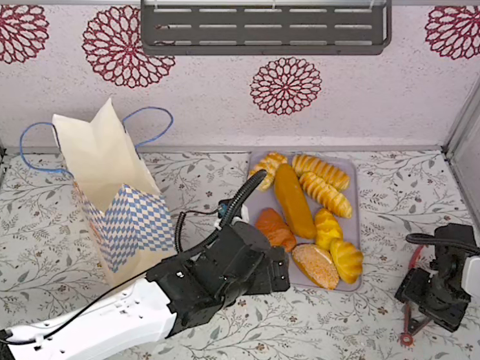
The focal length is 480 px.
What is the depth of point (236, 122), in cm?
122.8
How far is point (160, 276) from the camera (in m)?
0.579
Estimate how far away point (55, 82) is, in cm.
112.6
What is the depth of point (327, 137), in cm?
127.4
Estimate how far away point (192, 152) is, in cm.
123.5
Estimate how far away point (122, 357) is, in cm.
90.1
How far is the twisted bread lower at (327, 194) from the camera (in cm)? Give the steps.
True size ≈ 14.8 cm
Edges: (301, 173), (353, 215)
Size in pixels = sqrt((353 - 301)^2 + (215 - 173)^2) = 67 px
Depth = focal length * true size / size in pixels = 480 * 14.8 / 67 = 106.0 cm
